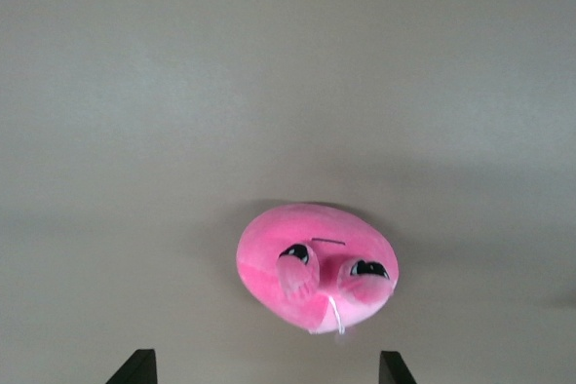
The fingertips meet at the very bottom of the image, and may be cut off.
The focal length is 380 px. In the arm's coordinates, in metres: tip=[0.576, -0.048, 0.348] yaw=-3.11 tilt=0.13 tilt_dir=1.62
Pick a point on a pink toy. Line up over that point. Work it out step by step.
Pink toy: pixel (316, 266)
Going straight down, the gripper lands at: (280, 240)
Error right in the picture ~ 0.035 m
Error up in the picture ~ -0.016 m
Picture right, in the arm's axes = (cos(yaw), sin(yaw)) = (cos(-3.11), sin(-3.11)) = (-1.000, -0.032)
Picture up, in the arm's axes = (-sin(yaw), cos(yaw)) = (0.032, -1.000)
Move = error right * picture right + error up * picture up = 0.035 * (-1.000, -0.032) + (-0.016) * (0.032, -1.000) = (-0.036, 0.015) m
New position = tip + move = (0.576, -0.048) + (-0.036, 0.015) = (0.540, -0.033) m
Distance to move = sqrt((-0.036)**2 + 0.015**2) = 0.039 m
Lined up before the move (within 0.02 m)? 0.039 >= 0.02, so no
